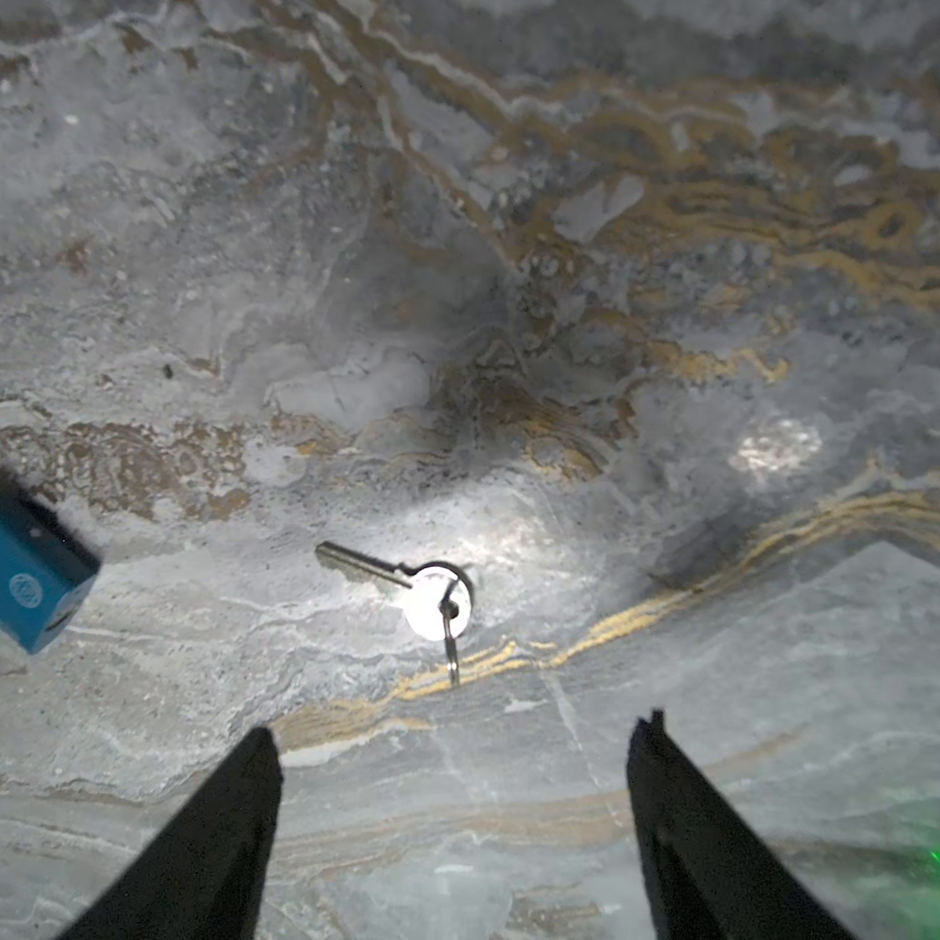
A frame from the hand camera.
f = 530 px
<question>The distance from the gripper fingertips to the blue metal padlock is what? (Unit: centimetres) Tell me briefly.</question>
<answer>13.7 cm from the fingertips.</answer>
